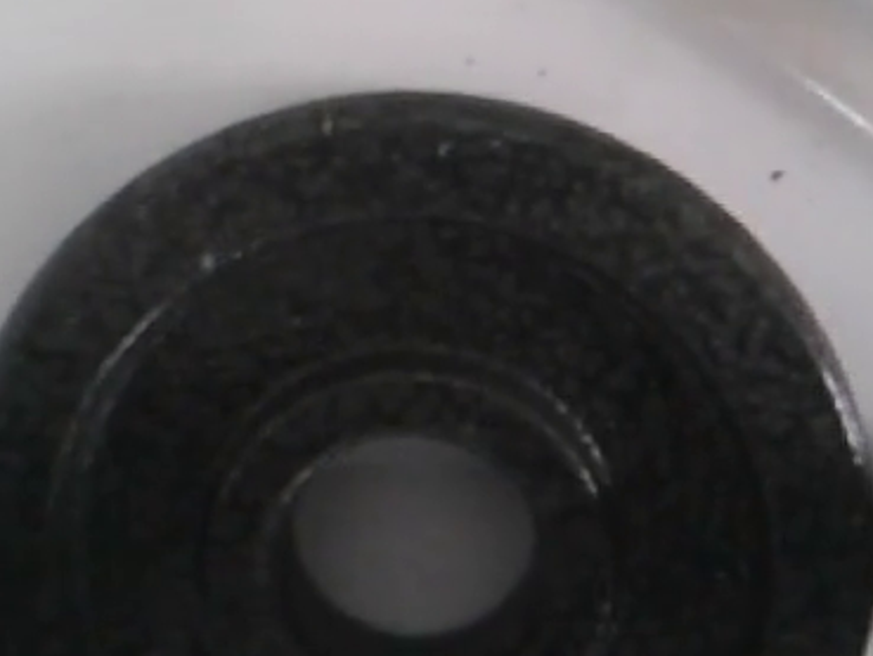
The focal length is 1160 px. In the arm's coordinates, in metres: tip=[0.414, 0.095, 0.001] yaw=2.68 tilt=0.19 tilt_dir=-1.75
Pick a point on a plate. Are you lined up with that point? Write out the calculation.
Plate: pixel (699, 427)
Where the gripper would land: (474, 547)
Offset right in the picture ≈ 0.022 m
Offset up in the picture ≈ 0.016 m
Picture right, in the arm's axes = (cos(yaw), sin(yaw)) = (cos(2.68), sin(2.68)) = (-0.895, 0.445)
Picture up, in the arm's axes = (-sin(yaw), cos(yaw)) = (-0.445, -0.895)
Move = offset right × picture right + offset up × picture up = 0.022 × (-0.895, 0.445) + 0.016 × (-0.445, -0.895) = (-0.027, -0.005) m
Target = tip + move = (0.414, 0.095) + (-0.027, -0.005) = (0.387, 0.090) m
Distance to move = √((-0.027)² + (-0.005)²) = 0.027 m
Lined up (within 0.02 m)? 0.027 ≥ 0.02, so no
